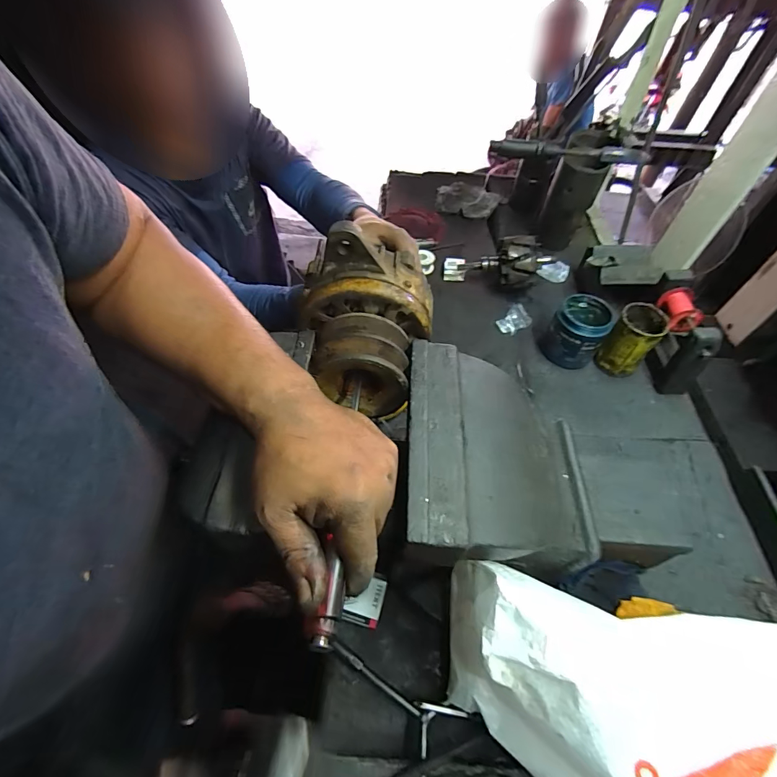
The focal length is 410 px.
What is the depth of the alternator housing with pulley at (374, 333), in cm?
39.6
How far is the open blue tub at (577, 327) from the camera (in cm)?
73.8
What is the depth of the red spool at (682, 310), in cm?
71.0
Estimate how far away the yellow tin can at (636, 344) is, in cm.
72.2
